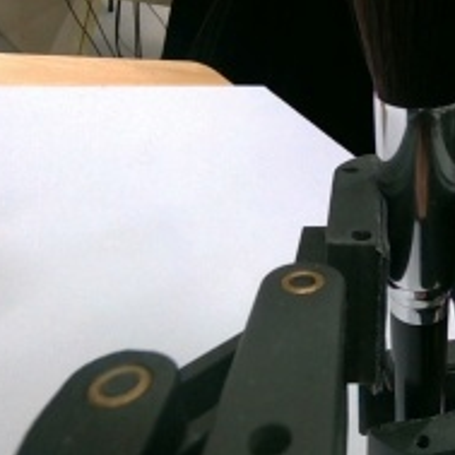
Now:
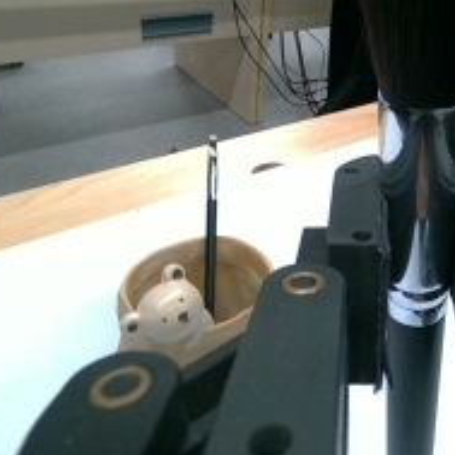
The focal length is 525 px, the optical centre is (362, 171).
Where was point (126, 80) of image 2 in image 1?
out of view
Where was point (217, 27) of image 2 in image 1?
out of view
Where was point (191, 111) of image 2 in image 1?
out of view
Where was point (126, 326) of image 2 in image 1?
out of view
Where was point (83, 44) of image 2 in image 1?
out of view
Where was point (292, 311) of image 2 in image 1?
on the gripper
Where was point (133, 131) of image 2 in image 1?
out of view
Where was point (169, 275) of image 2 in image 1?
out of view
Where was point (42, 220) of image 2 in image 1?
out of view
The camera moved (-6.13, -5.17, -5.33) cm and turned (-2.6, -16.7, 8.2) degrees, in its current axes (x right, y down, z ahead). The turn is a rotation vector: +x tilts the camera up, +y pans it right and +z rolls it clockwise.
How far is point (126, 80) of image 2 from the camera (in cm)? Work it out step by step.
In image 1: out of view, so can't triangulate
Depth ≈ 199.5 cm
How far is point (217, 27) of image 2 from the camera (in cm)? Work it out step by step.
In image 1: out of view, so can't triangulate
Depth ≈ 159.9 cm
